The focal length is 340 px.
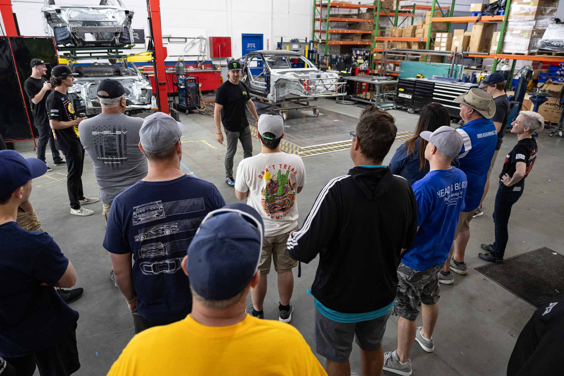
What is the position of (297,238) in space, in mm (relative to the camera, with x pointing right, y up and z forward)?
(85, -273, 1878)

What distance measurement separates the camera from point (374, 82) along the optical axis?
1209 cm

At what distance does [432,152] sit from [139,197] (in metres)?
1.95

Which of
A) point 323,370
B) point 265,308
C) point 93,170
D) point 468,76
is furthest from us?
point 468,76

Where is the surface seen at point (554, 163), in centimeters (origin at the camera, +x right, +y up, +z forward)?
(605, 54, 766)

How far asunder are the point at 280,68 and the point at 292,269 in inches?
346

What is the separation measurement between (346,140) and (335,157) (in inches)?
57.4

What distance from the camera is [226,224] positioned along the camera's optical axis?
37.8 inches

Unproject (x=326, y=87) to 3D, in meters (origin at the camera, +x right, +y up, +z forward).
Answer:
(1.35, 3.07, 10.54)

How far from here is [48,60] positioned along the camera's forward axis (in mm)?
8031

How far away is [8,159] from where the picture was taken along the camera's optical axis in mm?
1774

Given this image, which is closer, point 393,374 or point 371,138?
point 371,138

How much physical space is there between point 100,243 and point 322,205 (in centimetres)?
373

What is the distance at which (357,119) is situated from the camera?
1105 centimetres

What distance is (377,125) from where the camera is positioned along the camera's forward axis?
72.4 inches

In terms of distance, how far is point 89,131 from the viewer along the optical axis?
2973 mm

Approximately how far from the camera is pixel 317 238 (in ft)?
5.96

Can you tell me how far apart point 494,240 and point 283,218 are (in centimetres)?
339

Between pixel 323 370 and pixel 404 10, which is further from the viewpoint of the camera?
pixel 404 10

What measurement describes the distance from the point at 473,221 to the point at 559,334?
4431mm

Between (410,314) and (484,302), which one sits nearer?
(410,314)

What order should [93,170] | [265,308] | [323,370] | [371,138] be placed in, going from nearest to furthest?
[323,370], [371,138], [265,308], [93,170]

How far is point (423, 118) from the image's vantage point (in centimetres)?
291
